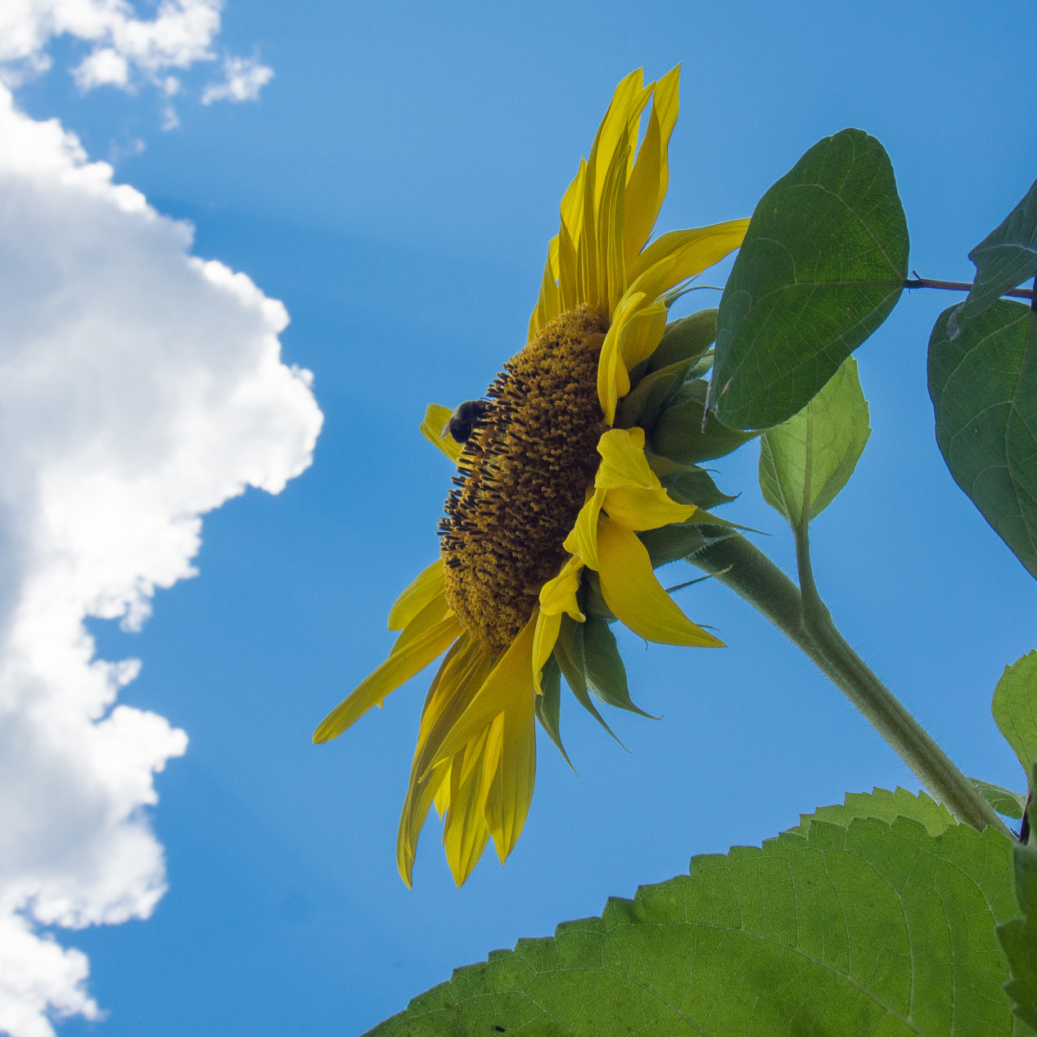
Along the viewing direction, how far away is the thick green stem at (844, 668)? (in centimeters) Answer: 32.6
